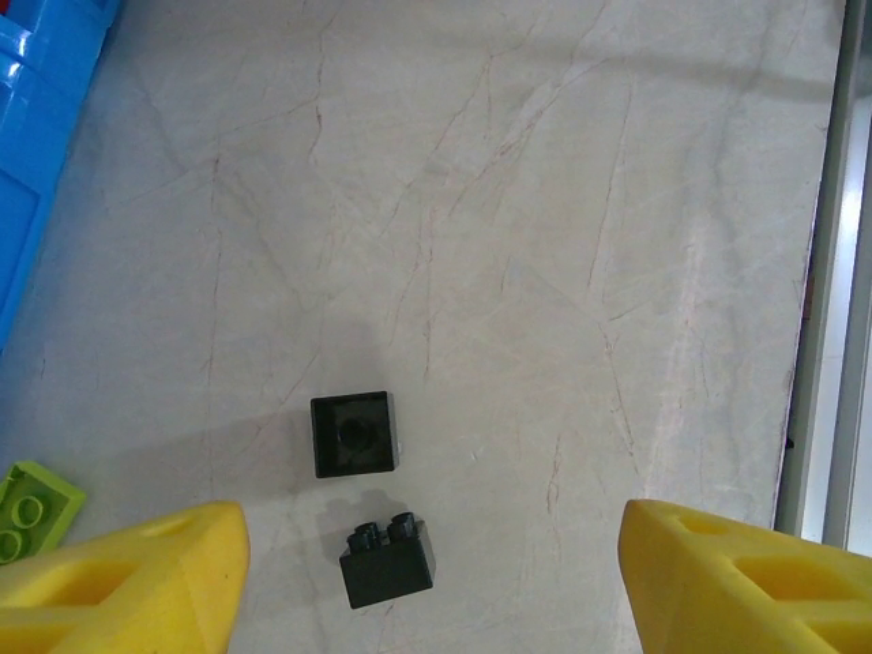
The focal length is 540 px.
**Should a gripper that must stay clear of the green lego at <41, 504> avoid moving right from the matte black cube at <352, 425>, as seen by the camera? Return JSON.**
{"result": "no"}

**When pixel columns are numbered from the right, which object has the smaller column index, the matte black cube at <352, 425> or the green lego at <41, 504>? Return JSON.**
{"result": "the matte black cube"}

